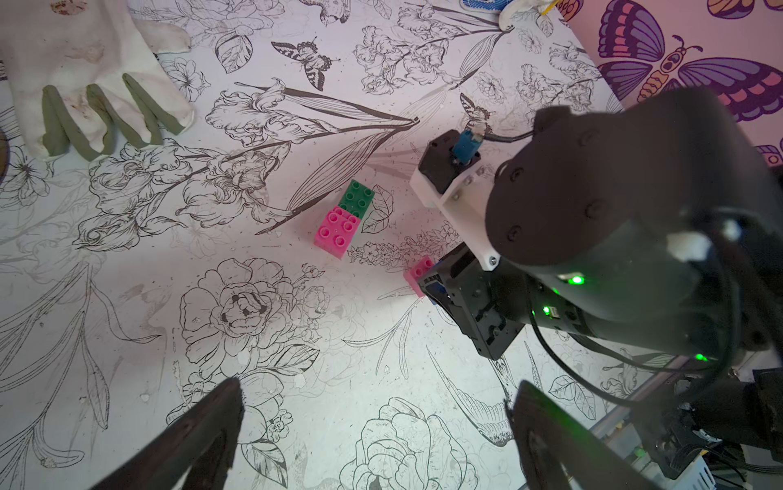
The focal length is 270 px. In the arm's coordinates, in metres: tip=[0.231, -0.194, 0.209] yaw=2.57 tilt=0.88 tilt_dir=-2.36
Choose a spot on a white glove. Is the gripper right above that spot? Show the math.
White glove: at (84, 76)
Going straight down, the gripper lands at: (329, 371)
Gap right in the picture ≈ -0.278 m
Gap up in the picture ≈ 0.273 m
Picture right, in the arm's axes = (cos(yaw), sin(yaw)) = (cos(2.57), sin(2.57)) = (-0.841, 0.541)
Picture up, in the arm's axes = (-sin(yaw), cos(yaw)) = (-0.541, -0.841)
Move = gap right × picture right + gap up × picture up = -0.278 × (-0.841, 0.541) + 0.273 × (-0.541, -0.841) = (0.086, -0.380) m
New position = tip + move = (0.231, -0.194) + (0.086, -0.380) = (0.317, -0.574) m
Distance to move = √(0.086² + (-0.380)²) = 0.390 m
Lined up (within 0.02 m)? 0.390 ≥ 0.02, so no
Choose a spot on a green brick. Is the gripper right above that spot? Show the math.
Green brick: at (357, 197)
Going straight down, the gripper lands at: (329, 371)
Gap right in the picture ≈ 0.019 m
Gap up in the picture ≈ 0.173 m
Picture right, in the arm's axes = (cos(yaw), sin(yaw)) = (cos(2.57), sin(2.57)) = (-0.841, 0.541)
Picture up, in the arm's axes = (-sin(yaw), cos(yaw)) = (-0.541, -0.841)
Move = gap right × picture right + gap up × picture up = 0.019 × (-0.841, 0.541) + 0.173 × (-0.541, -0.841) = (-0.110, -0.135) m
New position = tip + move = (0.231, -0.194) + (-0.110, -0.135) = (0.121, -0.329) m
Distance to move = √((-0.110)² + (-0.135)²) = 0.174 m
Lined up (within 0.02 m)? 0.174 ≥ 0.02, so no
